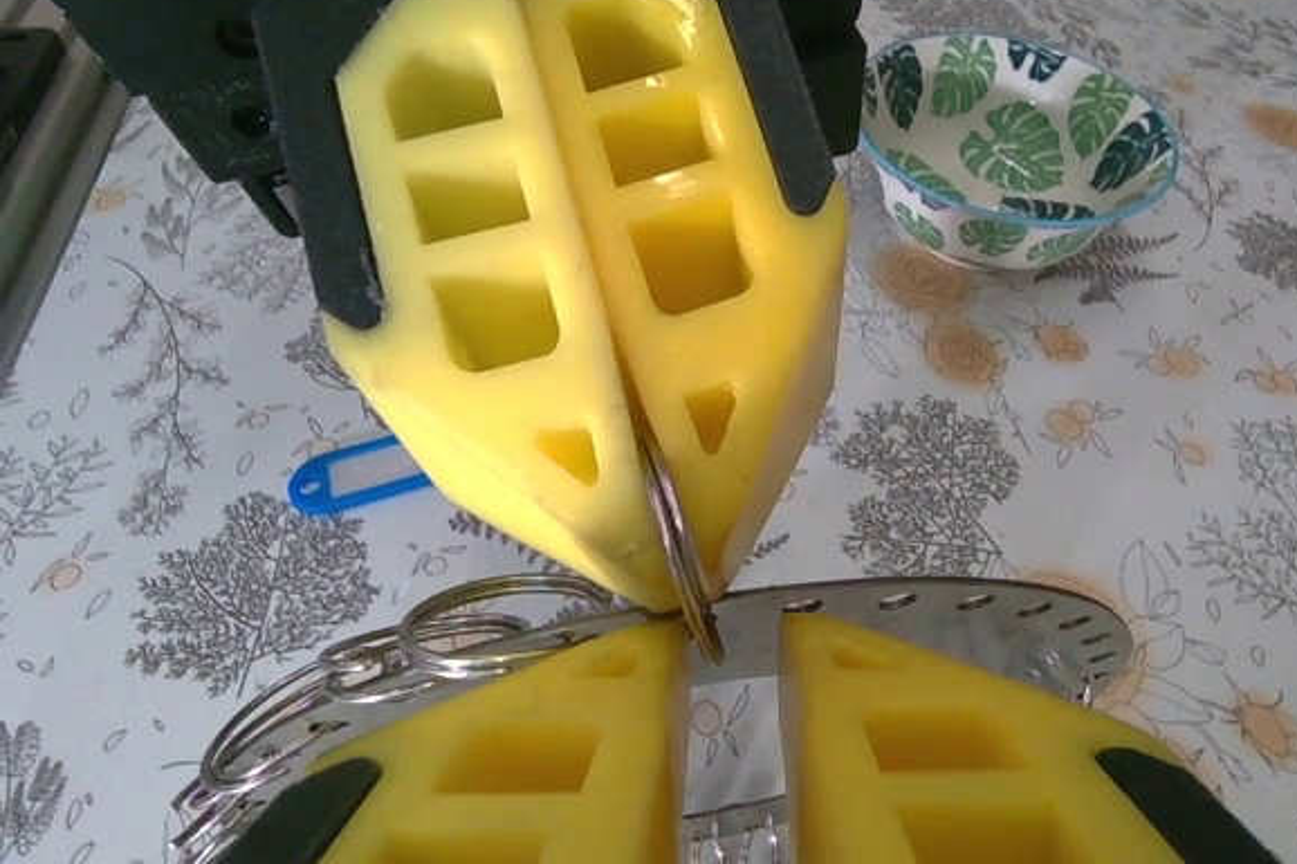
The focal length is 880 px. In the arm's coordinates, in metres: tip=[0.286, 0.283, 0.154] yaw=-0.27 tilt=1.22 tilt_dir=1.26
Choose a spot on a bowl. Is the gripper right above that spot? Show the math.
Bowl: pixel (1010, 146)
Going straight down, the gripper lands at: (735, 658)
Offset right in the picture: about 0.135 m
Offset up in the picture: about 0.277 m
Picture right, in the arm's axes = (cos(yaw), sin(yaw)) = (cos(-0.27), sin(-0.27)) = (0.964, -0.267)
Picture up, in the arm's axes = (-sin(yaw), cos(yaw)) = (0.267, 0.964)
Move = offset right * picture right + offset up * picture up = 0.135 * (0.964, -0.267) + 0.277 * (0.267, 0.964) = (0.204, 0.231) m
Goal = tip + move = (0.286, 0.283) + (0.204, 0.231) = (0.490, 0.514) m
Length of the move = sqrt(0.204^2 + 0.231^2) = 0.308 m
Lined up (within 0.02 m)? 0.308 >= 0.02, so no
